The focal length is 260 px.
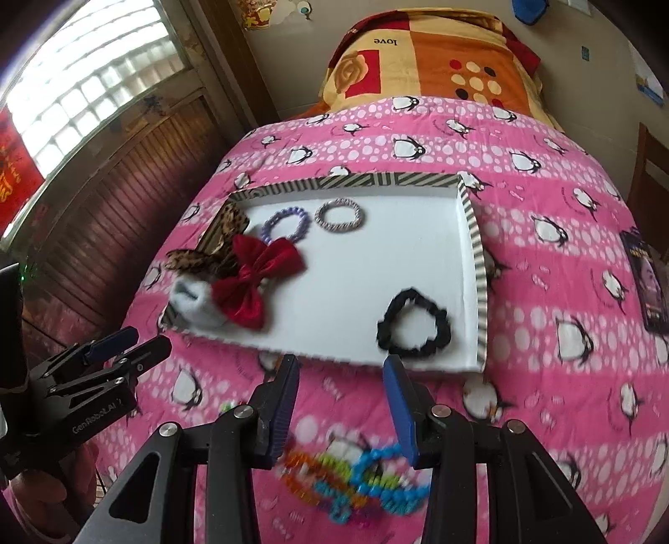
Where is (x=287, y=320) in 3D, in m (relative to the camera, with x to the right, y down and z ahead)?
(-0.048, 0.024, 0.252)

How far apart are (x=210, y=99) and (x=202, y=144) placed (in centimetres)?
14.7

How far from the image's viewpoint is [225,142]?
0.624m

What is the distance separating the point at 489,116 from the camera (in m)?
0.320

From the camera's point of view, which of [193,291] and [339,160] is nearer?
[193,291]

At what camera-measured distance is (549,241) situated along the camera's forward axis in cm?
22.2

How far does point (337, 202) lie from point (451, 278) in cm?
17.3

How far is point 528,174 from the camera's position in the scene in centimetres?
27.0

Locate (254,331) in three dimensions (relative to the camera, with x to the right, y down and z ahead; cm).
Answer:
(-8.5, 3.6, 25.5)

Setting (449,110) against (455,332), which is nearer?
(455,332)

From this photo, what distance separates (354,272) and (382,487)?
7.90 inches

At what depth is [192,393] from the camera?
0.775ft

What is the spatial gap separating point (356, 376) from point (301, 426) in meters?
0.065

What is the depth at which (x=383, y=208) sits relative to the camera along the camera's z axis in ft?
0.985

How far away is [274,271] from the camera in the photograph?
270 mm

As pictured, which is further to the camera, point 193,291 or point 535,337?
point 193,291

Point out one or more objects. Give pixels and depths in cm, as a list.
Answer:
- black scrunchie [414, 322]: 21.8 cm

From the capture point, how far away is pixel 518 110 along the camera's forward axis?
31.9 centimetres
